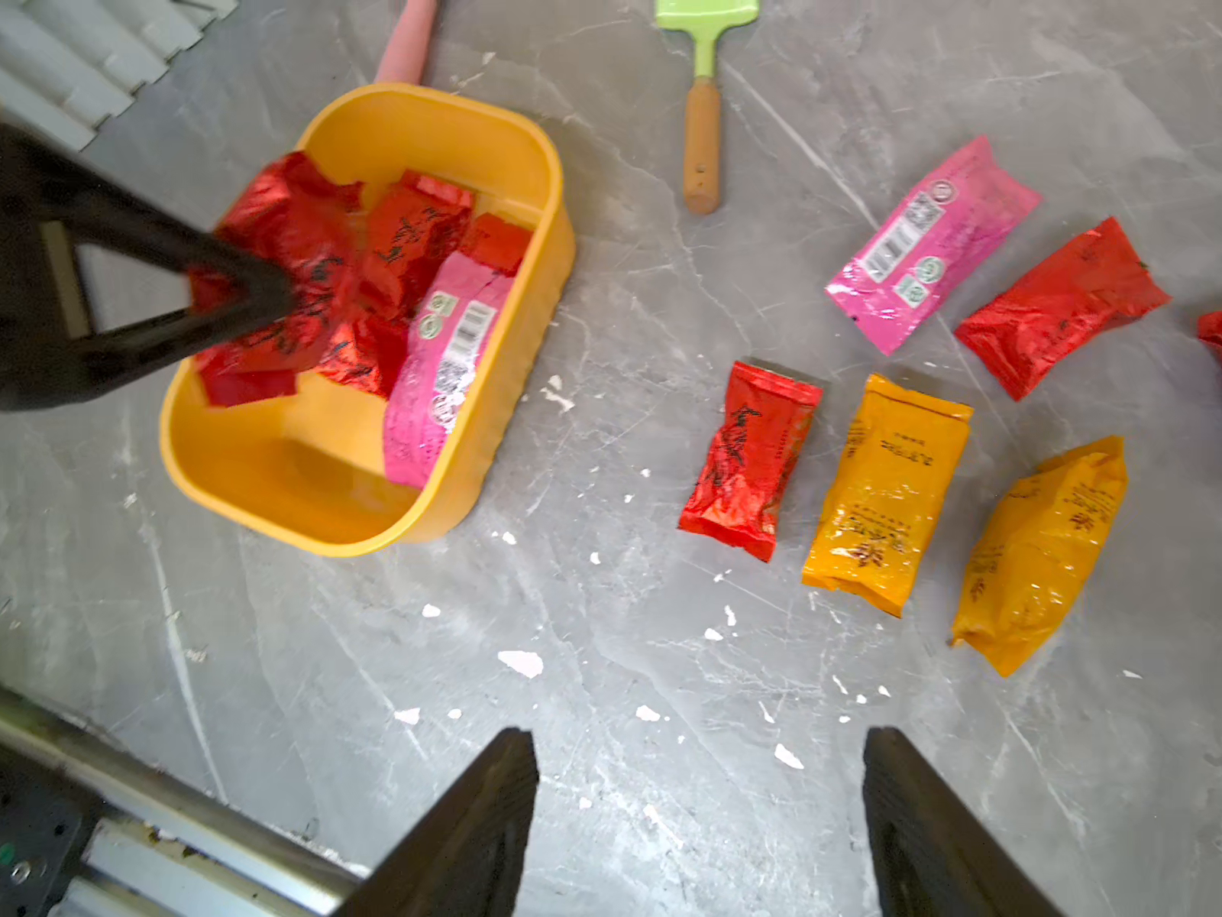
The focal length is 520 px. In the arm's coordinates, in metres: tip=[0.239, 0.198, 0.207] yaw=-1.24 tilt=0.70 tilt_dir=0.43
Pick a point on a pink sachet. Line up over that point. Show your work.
Pink sachet: pixel (926, 238)
Spot straight below the gripper: (720, 645)
Offset right in the image ≈ 0.117 m
Offset up in the image ≈ 0.208 m
Image right, in the arm's axes = (cos(yaw), sin(yaw)) = (cos(-1.24), sin(-1.24)) = (0.325, -0.946)
Image up, in the arm's axes = (-sin(yaw), cos(yaw)) = (0.946, 0.325)
Move = offset right × image right + offset up × image up = 0.117 × (0.325, -0.946) + 0.208 × (0.946, 0.325) = (0.235, -0.043) m
Goal = tip + move = (0.239, 0.198) + (0.235, -0.043) = (0.474, 0.155) m
Length of the move = √(0.235² + (-0.043)²) = 0.239 m
Lined up before moving (within 0.02 m)? 0.239 ≥ 0.02, so no
